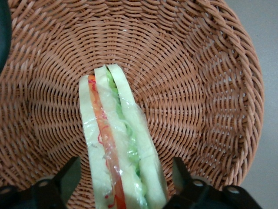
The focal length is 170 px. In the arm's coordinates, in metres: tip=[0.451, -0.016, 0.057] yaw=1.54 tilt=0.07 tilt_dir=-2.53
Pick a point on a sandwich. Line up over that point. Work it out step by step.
Sandwich: at (116, 148)
Going straight down, the gripper lands at: (127, 160)
Error right in the image ≈ -0.004 m
Error up in the image ≈ 0.025 m
Image right, in the arm's axes = (cos(yaw), sin(yaw)) = (cos(1.54), sin(1.54)) = (0.031, 1.000)
Image up, in the arm's axes = (-sin(yaw), cos(yaw)) = (-1.000, 0.031)
Move = error right · image right + error up · image up = -0.004 · (0.031, 1.000) + 0.025 · (-1.000, 0.031) = (-0.025, -0.003) m
Goal = tip + move = (0.451, -0.016) + (-0.025, -0.003) = (0.426, -0.019) m
Distance to move = √((-0.025)² + (-0.003)²) = 0.025 m
Lined up to begin with (within 0.02 m)? 0.025 ≥ 0.02, so no
